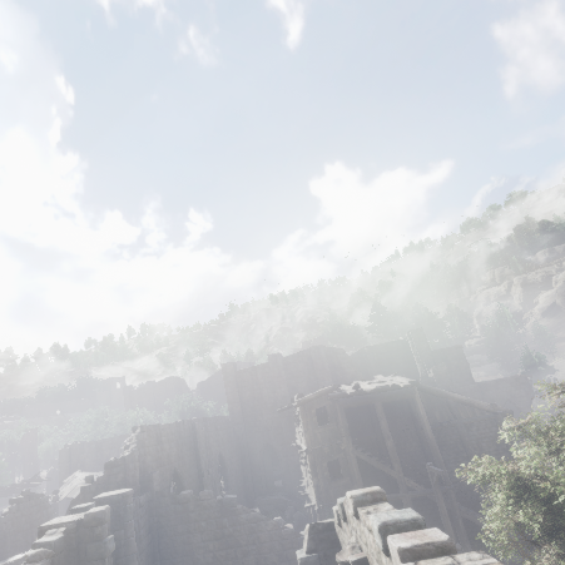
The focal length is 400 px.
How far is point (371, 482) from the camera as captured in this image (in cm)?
2489

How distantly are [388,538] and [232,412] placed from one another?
116 ft

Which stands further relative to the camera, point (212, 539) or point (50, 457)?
point (50, 457)

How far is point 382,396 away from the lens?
2435 centimetres

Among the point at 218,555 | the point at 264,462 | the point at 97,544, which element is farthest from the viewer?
the point at 264,462

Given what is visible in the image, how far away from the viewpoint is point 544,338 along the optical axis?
8098 cm

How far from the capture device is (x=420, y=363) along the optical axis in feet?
140

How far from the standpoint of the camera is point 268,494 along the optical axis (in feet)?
122

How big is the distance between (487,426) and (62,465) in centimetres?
4075

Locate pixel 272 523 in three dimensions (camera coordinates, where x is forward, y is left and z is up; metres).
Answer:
(21.76, 0.70, -12.74)

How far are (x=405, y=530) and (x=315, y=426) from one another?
17.6m

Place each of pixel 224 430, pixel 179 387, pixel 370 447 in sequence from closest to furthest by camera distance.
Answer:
pixel 370 447 < pixel 224 430 < pixel 179 387

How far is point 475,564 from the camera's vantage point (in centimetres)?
530

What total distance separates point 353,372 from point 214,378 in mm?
39906

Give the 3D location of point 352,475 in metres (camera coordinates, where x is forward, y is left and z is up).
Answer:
(22.97, -3.64, -10.63)

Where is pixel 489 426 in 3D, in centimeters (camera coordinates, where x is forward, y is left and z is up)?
(2616, -1224, -879)

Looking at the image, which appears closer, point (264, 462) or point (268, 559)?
point (268, 559)

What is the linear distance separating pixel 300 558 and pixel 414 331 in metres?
32.9

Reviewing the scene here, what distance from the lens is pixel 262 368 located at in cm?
4063

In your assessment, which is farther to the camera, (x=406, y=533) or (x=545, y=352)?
(x=545, y=352)

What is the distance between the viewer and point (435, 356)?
51.2 m

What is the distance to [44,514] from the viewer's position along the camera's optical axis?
1036 inches

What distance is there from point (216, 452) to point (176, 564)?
1198cm
